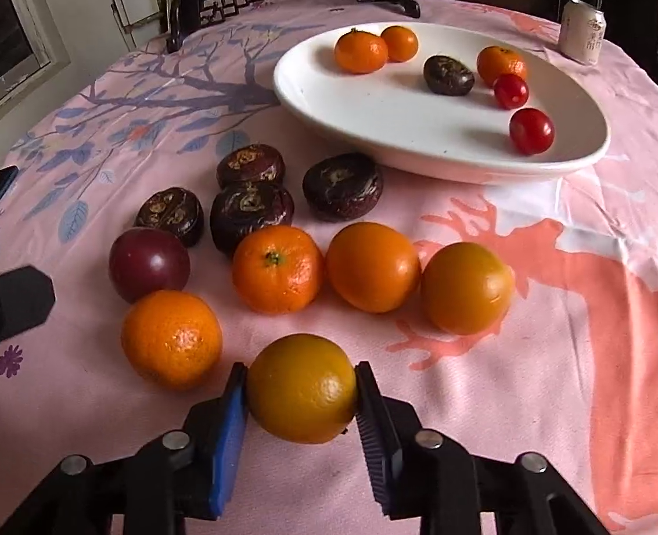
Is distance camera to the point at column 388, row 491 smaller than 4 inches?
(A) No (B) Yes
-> (B)
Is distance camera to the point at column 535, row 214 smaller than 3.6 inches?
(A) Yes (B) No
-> (B)
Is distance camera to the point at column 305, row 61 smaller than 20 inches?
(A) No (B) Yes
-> (B)
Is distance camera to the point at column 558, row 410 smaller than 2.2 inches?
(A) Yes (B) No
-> (B)
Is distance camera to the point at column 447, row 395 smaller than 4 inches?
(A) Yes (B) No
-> (B)
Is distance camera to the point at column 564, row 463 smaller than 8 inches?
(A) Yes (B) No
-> (A)
